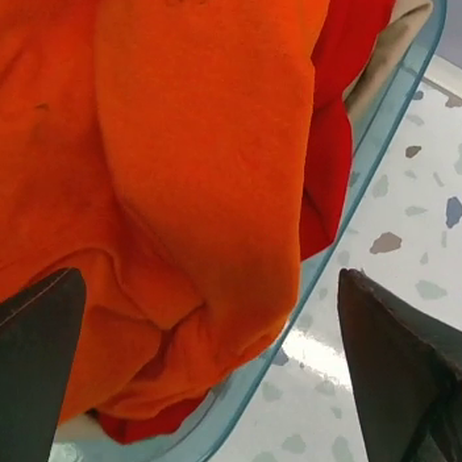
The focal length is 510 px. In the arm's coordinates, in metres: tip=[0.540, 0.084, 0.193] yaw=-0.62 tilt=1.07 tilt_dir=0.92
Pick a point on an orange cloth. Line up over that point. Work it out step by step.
Orange cloth: at (102, 70)
Going straight down, the gripper lands at: (206, 289)
Error right in the image ≈ -0.039 m
Error up in the image ≈ 0.078 m
Image right, in the arm's axes = (cos(yaw), sin(yaw)) = (cos(-0.62), sin(-0.62)) = (0.814, -0.581)
Image up, in the arm's axes = (-sin(yaw), cos(yaw)) = (0.581, 0.814)
Move = error right * image right + error up * image up = -0.039 * (0.814, -0.581) + 0.078 * (0.581, 0.814) = (0.014, 0.086) m
New position = tip + move = (0.540, 0.084) + (0.014, 0.086) = (0.554, 0.170) m
Length of the move = sqrt(0.014^2 + 0.086^2) = 0.087 m
Lined up before moving (within 0.02 m)? 0.087 >= 0.02, so no
